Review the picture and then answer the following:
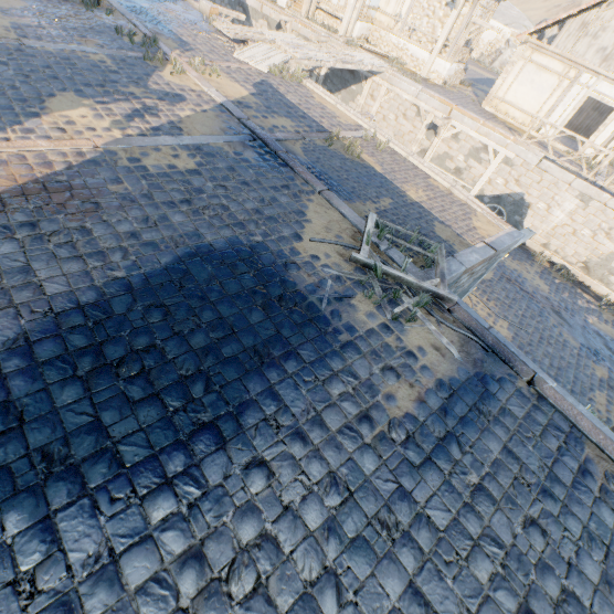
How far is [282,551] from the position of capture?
286 centimetres

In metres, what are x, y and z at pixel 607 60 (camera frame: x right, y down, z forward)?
(12.39, -10.22, 14.42)

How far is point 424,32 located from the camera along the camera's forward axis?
17810 mm

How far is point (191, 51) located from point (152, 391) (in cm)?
1070

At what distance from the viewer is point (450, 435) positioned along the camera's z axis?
409 centimetres

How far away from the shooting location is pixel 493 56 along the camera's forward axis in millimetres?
30834

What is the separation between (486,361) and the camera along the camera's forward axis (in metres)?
5.10

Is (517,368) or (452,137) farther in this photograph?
(452,137)

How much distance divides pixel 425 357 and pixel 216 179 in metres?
4.40

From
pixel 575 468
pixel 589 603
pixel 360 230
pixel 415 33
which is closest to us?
pixel 589 603

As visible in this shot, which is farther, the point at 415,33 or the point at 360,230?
the point at 415,33

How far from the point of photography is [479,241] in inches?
301

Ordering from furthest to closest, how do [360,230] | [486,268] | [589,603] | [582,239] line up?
[582,239] > [486,268] > [360,230] > [589,603]

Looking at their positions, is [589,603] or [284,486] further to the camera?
[589,603]

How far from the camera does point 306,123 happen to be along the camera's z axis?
8940 mm

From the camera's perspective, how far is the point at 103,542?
2.54 metres

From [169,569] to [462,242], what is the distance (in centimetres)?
711

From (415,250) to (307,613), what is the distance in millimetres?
5205

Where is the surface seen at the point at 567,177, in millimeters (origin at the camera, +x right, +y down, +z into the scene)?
(10389, -5235, 14188)

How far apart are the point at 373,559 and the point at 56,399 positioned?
9.79 feet

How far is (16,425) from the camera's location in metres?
2.79

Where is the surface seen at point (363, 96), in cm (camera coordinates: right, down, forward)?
(285, -1066, 1742)

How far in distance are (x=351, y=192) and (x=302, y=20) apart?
16.7 metres
